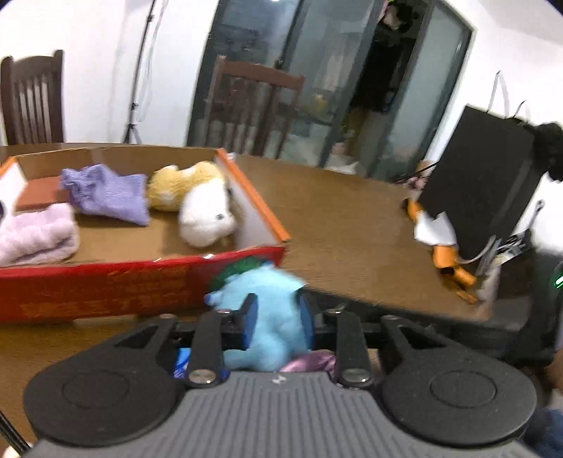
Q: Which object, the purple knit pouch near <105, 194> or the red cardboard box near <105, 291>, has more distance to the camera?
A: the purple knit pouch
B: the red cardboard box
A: A
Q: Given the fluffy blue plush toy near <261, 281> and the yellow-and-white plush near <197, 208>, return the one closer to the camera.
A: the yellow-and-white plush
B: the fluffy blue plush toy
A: B
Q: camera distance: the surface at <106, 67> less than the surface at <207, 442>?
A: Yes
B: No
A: B
